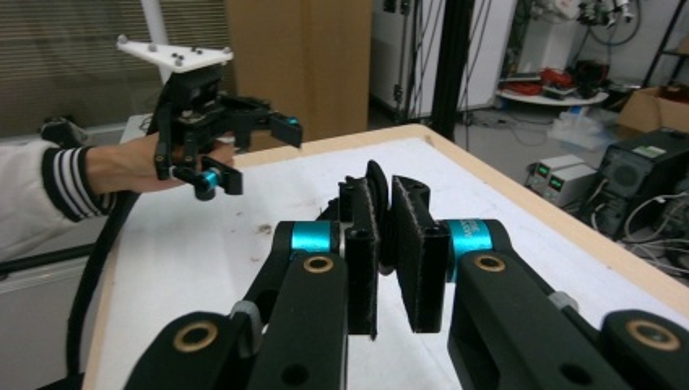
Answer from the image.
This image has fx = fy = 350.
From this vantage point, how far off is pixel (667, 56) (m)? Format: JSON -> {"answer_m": 2.526}
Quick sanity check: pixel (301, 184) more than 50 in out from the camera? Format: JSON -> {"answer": false}
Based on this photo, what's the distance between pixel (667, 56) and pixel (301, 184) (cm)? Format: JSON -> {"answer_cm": 324.8}
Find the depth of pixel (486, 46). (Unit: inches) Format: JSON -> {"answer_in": 88.8}
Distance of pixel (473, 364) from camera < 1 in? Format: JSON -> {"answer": false}
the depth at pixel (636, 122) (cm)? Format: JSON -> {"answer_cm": 215.0}
